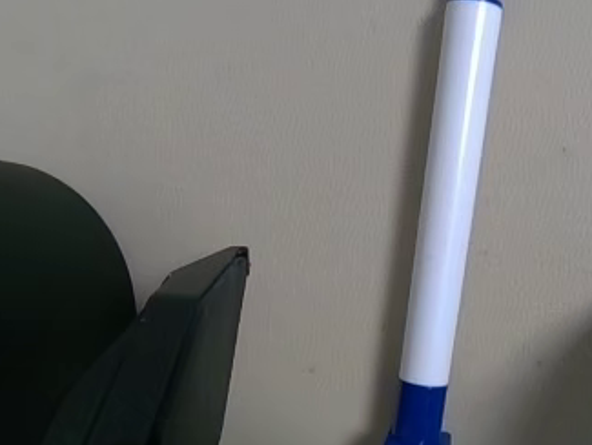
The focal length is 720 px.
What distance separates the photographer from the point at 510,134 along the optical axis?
4.90 inches

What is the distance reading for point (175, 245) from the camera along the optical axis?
14.3 centimetres

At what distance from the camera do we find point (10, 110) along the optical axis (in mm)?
151

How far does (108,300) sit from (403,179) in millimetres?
58

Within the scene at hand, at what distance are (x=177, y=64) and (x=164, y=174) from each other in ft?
0.069

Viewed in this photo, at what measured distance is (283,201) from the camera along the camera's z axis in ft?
0.448

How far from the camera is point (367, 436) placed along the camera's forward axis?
0.133m

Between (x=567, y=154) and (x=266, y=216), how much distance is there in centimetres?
5.6

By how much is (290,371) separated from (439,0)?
7.4 centimetres

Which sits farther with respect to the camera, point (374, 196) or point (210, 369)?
point (374, 196)

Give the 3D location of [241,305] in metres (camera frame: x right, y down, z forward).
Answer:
(-0.010, 0.015, 0.134)

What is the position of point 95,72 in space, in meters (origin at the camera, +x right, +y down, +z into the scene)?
(-0.038, -0.029, 0.146)

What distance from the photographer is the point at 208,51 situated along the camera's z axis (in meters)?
0.139

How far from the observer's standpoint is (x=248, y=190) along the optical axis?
138 millimetres

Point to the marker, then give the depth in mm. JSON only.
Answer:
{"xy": [443, 225], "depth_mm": 122}

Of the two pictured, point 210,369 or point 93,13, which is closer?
point 210,369

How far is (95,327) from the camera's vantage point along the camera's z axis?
13.0cm
